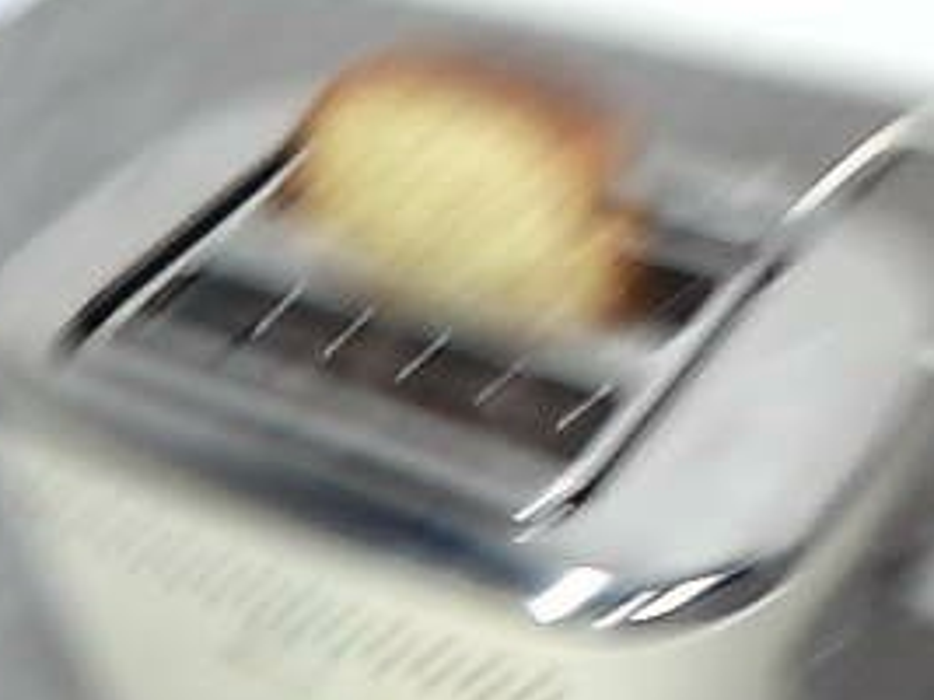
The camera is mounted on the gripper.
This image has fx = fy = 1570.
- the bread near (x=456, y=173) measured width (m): 0.096
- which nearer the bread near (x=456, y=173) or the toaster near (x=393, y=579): toaster
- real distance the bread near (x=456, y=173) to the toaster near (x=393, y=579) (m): 0.121
